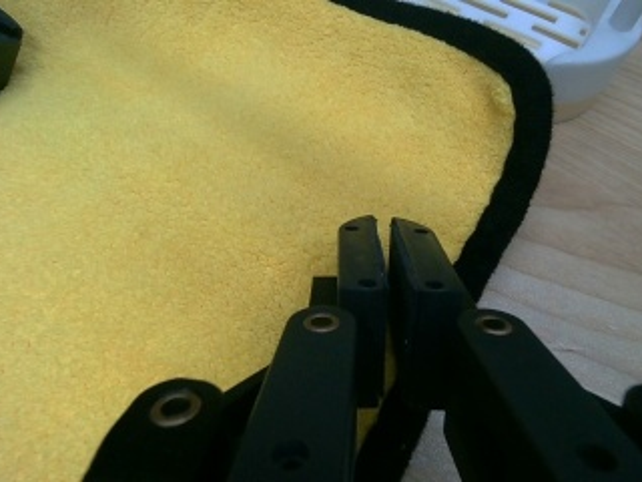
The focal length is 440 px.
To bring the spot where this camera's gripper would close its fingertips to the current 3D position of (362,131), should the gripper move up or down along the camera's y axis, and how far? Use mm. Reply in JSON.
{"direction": "up", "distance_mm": 36}

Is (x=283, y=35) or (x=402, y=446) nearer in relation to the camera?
(x=402, y=446)

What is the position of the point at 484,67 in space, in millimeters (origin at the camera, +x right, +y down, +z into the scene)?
(48, -51, 125)

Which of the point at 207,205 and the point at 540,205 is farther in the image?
the point at 540,205

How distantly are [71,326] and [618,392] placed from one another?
0.123 metres

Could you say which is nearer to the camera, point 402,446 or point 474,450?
point 474,450

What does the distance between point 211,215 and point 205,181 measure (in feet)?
0.033

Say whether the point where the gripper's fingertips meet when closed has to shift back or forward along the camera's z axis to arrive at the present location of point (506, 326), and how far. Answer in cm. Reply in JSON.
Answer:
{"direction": "back", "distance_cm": 4.5}

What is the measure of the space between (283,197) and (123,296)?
4.0 cm

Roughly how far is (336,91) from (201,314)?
0.239 feet

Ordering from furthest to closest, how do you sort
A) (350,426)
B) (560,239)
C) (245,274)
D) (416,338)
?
(560,239)
(245,274)
(416,338)
(350,426)

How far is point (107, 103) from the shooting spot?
125 millimetres

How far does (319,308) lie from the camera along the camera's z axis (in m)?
0.072

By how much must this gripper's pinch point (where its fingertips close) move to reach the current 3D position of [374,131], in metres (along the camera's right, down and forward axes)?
(-0.001, -0.036, 0.004)

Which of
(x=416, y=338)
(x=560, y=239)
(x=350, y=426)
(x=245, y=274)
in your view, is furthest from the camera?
(x=560, y=239)

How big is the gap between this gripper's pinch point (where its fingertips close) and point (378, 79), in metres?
0.054

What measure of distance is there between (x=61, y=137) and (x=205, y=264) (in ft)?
0.185

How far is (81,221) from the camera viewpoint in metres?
0.102

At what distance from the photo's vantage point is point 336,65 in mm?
129

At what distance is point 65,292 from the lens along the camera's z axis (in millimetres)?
93

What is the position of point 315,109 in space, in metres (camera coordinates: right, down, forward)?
(-0.001, -0.037, 0.122)

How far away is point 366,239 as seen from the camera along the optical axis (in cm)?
8.7

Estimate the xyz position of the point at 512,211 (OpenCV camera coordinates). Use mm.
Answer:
(53, -8, 118)

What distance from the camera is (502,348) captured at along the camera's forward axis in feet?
0.202

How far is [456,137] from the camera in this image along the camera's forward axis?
0.111 m

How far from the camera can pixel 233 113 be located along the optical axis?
122mm

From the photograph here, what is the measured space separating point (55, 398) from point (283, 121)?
82 mm
